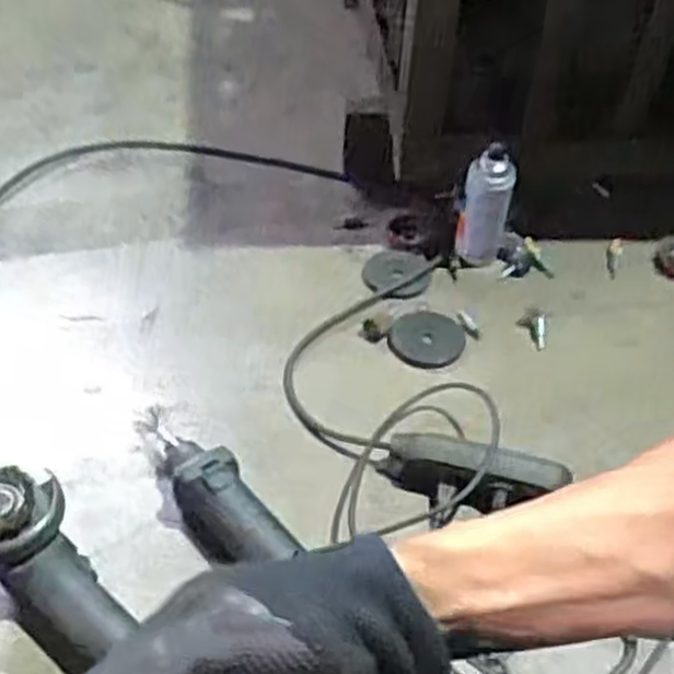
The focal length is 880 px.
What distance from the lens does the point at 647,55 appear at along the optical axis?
1.12 metres

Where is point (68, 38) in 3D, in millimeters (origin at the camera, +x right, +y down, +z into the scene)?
(-408, -440, 1462)

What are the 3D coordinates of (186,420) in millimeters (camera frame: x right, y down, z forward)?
(-165, 95, 966)

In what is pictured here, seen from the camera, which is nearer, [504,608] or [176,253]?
[504,608]

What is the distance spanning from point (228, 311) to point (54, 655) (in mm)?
497

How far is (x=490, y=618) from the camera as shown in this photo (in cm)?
34.7

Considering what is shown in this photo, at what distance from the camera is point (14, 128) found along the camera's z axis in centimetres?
140.6

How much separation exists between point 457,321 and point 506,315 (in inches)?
2.34

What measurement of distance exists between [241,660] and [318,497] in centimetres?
59.1

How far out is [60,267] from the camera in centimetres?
116.6

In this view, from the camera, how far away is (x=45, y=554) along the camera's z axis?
2.469 feet

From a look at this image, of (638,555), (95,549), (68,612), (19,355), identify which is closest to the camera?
(638,555)

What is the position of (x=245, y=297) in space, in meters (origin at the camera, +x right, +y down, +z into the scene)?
(-0.114, -0.044, 1.137)

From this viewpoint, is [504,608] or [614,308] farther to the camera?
[614,308]

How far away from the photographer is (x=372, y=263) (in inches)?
46.27

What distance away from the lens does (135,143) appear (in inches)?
53.30

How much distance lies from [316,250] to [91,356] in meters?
0.34

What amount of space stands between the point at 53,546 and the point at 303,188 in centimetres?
70.9

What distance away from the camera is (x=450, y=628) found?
347mm

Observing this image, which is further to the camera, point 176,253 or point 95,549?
point 176,253

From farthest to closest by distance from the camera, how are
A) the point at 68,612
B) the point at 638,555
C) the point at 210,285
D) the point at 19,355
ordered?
the point at 210,285
the point at 19,355
the point at 68,612
the point at 638,555

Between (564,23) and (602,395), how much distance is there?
0.41 meters

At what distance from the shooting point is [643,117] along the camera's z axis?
1.24 m
